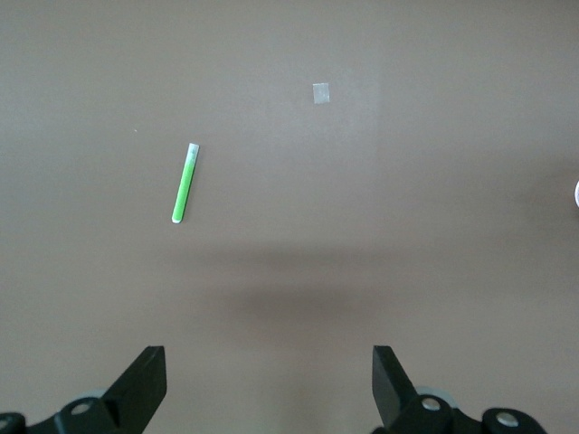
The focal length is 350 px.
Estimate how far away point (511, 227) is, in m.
0.565
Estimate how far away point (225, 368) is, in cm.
61.2
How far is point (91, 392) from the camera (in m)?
0.623
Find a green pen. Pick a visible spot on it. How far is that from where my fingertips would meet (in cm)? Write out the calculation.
Where the fingertips would meet: at (270, 353), depth ~ 16.4 cm
Green pen: at (194, 148), depth ~ 55.6 cm
Forward = object depth - fingertip depth = 55.6 - 16.4 = 39.2 cm
Right of the fingertips ~ -14.6 cm
Down from the fingertips ~ -17.7 cm
Distance = sqrt(forward**2 + right**2 + down**2) = sqrt(39.2**2 + (-14.6)**2 + (-17.7)**2) = 45.4 cm
